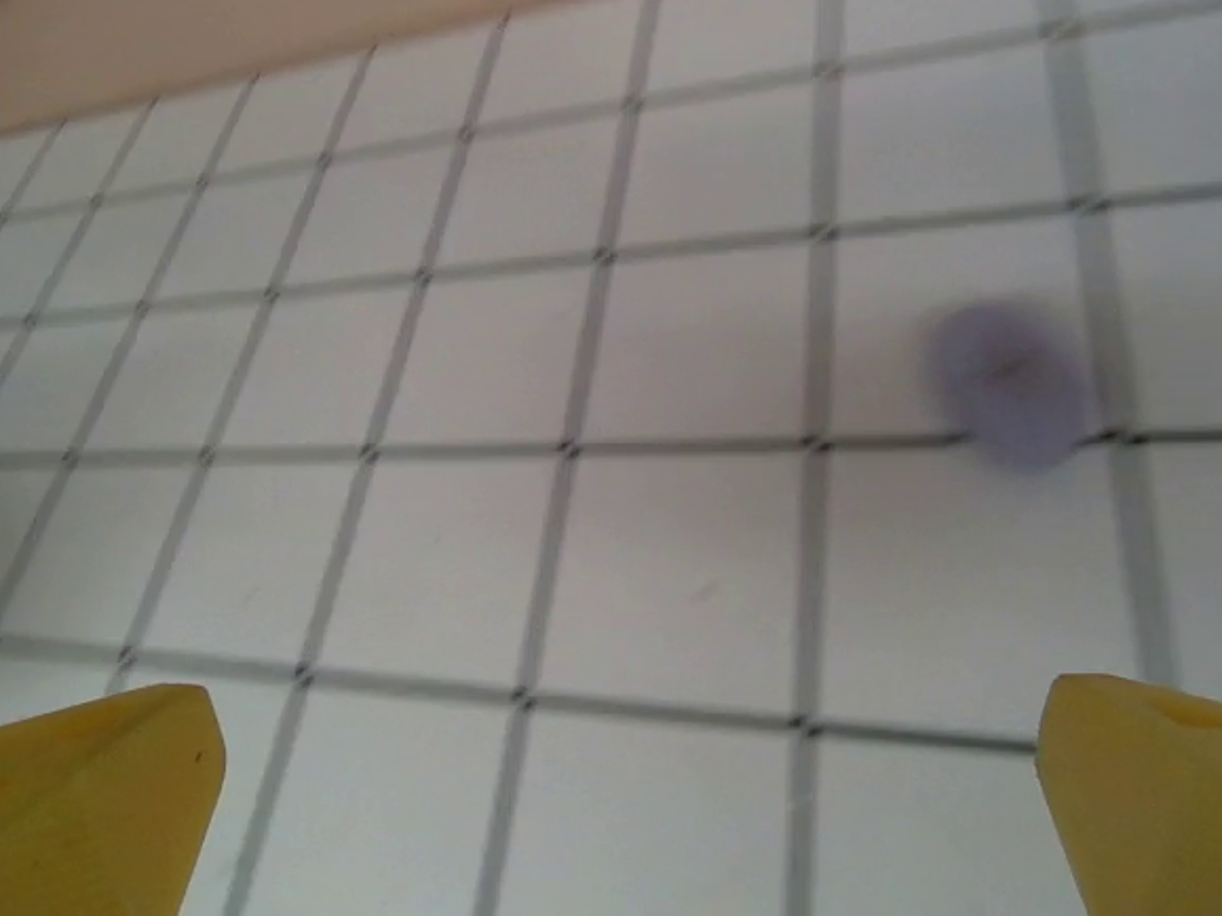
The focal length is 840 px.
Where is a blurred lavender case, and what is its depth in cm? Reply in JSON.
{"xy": [1012, 385], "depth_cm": 26.5}
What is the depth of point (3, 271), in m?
0.577
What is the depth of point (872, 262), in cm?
33.7
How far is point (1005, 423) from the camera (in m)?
0.262
